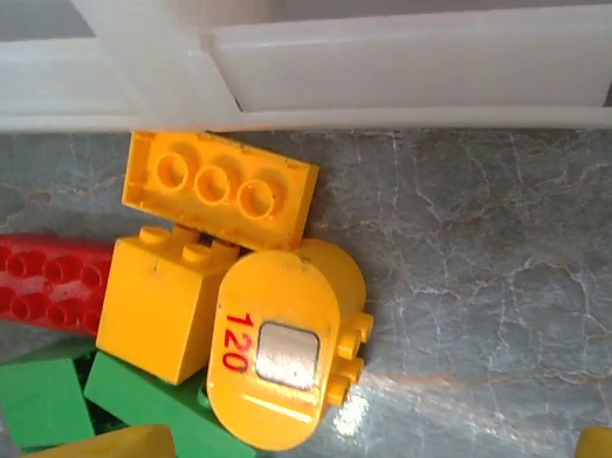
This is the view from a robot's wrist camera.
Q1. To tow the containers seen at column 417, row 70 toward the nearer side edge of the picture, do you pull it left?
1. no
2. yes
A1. 1

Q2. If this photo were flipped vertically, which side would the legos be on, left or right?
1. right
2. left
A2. 2

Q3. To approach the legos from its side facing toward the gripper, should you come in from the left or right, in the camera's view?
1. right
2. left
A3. 1

